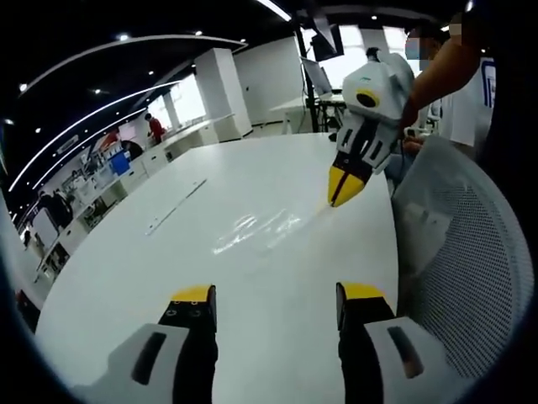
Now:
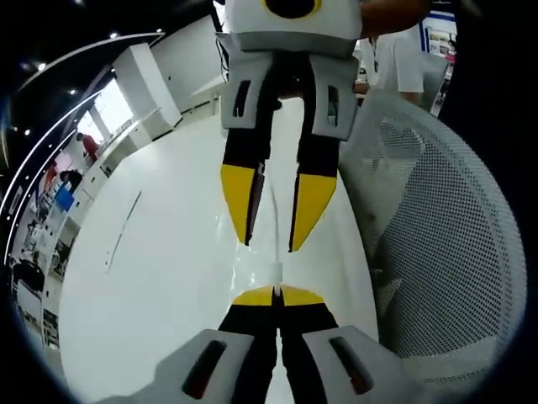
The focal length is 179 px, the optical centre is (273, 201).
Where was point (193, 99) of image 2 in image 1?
[267, 115]
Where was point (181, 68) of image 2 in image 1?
[260, 82]
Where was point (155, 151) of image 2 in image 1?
[223, 151]
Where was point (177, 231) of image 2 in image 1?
[234, 220]
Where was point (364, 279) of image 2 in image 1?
[387, 299]
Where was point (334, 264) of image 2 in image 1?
[366, 280]
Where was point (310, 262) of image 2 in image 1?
[346, 273]
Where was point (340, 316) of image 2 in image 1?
hidden
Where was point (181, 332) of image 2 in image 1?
hidden
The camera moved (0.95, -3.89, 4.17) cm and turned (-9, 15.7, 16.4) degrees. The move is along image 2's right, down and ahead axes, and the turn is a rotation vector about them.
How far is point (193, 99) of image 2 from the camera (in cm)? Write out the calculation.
In image 1: (267, 115)
Lens distortion: too large to triangulate
Depth by eye ≈ 395.4 cm
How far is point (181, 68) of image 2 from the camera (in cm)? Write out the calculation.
In image 1: (260, 82)
Lens distortion: too large to triangulate
Depth by eye ≈ 322.7 cm
